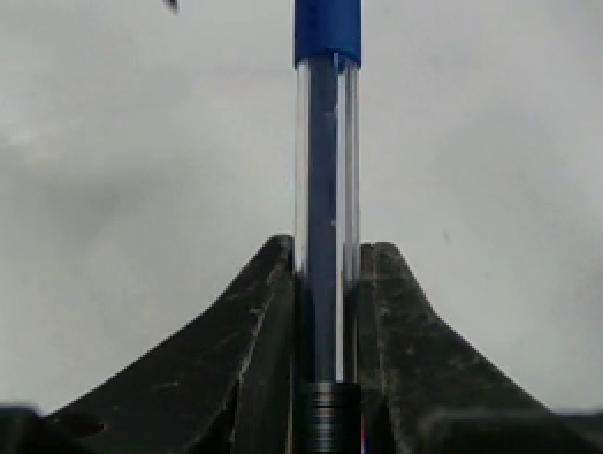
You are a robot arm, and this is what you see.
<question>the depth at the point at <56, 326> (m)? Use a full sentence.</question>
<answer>From the lens, the point at <56, 326> is about 0.339 metres away.</answer>
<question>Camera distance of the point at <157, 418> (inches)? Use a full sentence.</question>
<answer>The depth of the point at <157, 418> is 3.1 inches.</answer>
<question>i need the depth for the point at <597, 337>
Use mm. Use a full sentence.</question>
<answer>The range from the camera to the point at <597, 337> is 524 millimetres.</answer>
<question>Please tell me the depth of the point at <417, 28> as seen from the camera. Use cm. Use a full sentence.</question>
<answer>The point at <417, 28> has a depth from the camera of 54.2 centimetres.</answer>
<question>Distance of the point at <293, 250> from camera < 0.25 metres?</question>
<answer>yep</answer>
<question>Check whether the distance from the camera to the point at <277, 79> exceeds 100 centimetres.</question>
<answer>nope</answer>
